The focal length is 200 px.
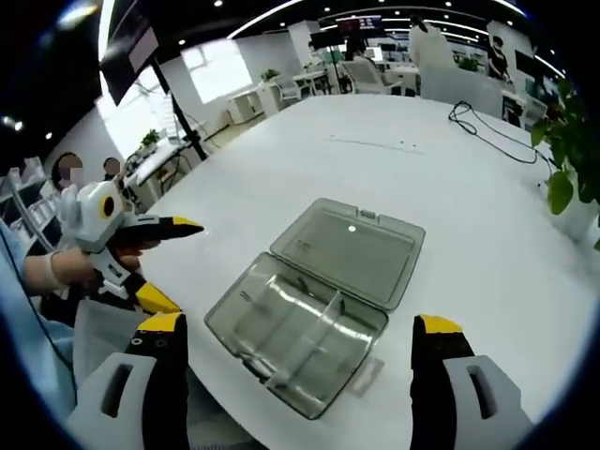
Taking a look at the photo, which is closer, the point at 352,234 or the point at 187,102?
the point at 352,234

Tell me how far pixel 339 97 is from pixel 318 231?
93.3 centimetres

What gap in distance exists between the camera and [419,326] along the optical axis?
8.7 centimetres

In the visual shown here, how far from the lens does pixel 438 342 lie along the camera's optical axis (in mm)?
67

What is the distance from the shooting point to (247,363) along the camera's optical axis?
14.9 cm

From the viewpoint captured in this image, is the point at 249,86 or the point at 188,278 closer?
the point at 188,278

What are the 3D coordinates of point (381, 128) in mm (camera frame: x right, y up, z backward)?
(231, 290, -486)

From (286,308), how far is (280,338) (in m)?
0.038

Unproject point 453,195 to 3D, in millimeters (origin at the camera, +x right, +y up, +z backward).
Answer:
(261, 59, -263)

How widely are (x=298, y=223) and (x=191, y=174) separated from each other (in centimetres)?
58.8

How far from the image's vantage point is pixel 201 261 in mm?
323

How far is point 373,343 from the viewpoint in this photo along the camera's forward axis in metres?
0.137

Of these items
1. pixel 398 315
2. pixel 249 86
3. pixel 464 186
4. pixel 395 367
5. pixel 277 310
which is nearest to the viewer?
pixel 395 367

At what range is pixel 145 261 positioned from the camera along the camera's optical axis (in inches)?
14.85

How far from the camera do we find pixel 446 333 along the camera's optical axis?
0.237ft

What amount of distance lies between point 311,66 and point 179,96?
2.906 meters

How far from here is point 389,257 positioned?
0.205 metres

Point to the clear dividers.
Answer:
(305,337)
